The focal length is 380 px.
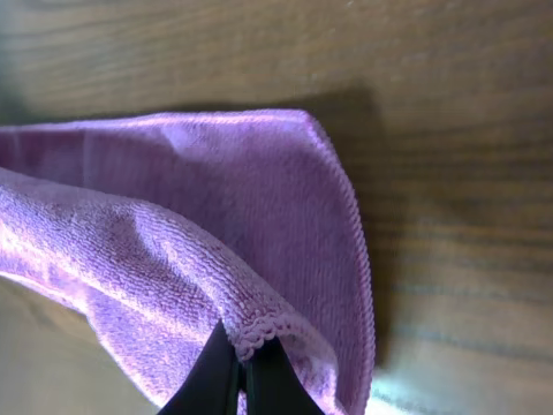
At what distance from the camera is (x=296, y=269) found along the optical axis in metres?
0.15

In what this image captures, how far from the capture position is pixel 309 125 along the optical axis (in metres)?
0.15

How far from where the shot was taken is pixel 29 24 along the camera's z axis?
24.8 centimetres

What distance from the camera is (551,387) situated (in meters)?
0.12

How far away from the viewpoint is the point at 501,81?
0.13 metres

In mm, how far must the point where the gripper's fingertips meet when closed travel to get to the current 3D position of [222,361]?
27

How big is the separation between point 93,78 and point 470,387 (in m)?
0.24

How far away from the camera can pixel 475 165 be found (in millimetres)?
129

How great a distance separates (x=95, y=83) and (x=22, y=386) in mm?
218

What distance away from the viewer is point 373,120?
143 millimetres

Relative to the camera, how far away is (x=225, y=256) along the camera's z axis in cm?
10.9

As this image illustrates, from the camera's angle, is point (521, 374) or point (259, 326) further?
point (521, 374)

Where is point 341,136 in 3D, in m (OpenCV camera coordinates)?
(0.025, -0.028, 0.149)

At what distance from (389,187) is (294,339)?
74 millimetres

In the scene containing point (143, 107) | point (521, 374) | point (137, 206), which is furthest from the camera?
point (143, 107)

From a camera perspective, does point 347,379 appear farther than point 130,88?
No

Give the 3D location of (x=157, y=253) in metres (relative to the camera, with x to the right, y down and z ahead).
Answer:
(-0.043, 0.016, 0.130)

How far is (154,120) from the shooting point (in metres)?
0.19

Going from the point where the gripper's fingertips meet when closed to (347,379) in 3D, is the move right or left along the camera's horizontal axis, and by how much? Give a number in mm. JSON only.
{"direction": "right", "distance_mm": 35}

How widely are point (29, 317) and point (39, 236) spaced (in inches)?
5.31

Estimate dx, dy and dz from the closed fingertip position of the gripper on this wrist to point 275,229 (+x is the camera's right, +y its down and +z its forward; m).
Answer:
(0.009, -0.025, 0.056)

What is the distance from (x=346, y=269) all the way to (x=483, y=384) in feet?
0.18

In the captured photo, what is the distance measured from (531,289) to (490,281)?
1.1cm

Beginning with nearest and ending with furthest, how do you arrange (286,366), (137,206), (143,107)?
1. (286,366)
2. (137,206)
3. (143,107)

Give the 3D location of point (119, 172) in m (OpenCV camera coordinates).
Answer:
(-0.086, -0.019, 0.196)

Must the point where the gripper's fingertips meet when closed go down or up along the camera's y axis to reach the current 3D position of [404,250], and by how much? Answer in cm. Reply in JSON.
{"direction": "up", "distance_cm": 1.9}

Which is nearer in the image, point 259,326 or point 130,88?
point 259,326
